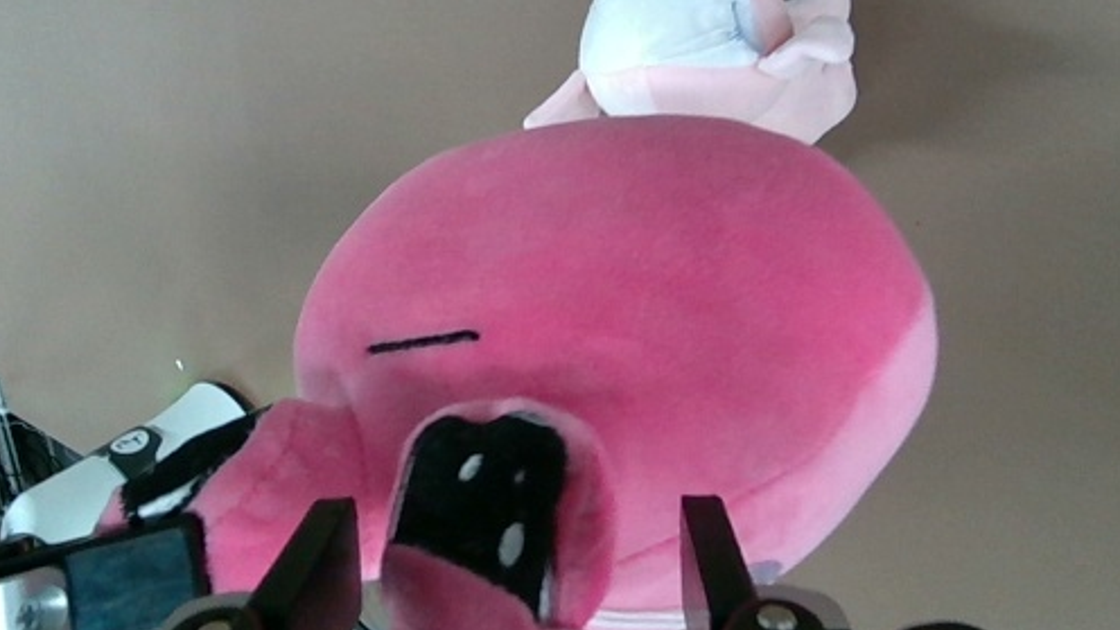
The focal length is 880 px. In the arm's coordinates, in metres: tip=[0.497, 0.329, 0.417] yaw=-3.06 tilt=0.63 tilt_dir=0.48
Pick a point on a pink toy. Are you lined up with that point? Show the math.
Pink toy: pixel (576, 326)
Where the gripper would land if it went straight down: (517, 534)
Offset right in the picture ≈ -0.013 m, after correcting for the viewing angle (in raw pixels, the point is right of the landing spot)
Offset up in the picture ≈ 0.023 m
Picture right, in the arm's axes = (cos(yaw), sin(yaw)) = (cos(-3.06), sin(-3.06)) = (-0.997, -0.082)
Picture up, in the arm's axes = (-sin(yaw), cos(yaw)) = (0.082, -0.997)
Move = offset right × picture right + offset up × picture up = -0.013 × (-0.997, -0.082) + 0.023 × (0.082, -0.997) = (0.015, -0.022) m
New position = tip + move = (0.497, 0.329) + (0.015, -0.022) = (0.512, 0.307) m
Length of the move = √(0.015² + (-0.022)²) = 0.027 m
Lined up (within 0.02 m)? 0.027 ≥ 0.02, so no
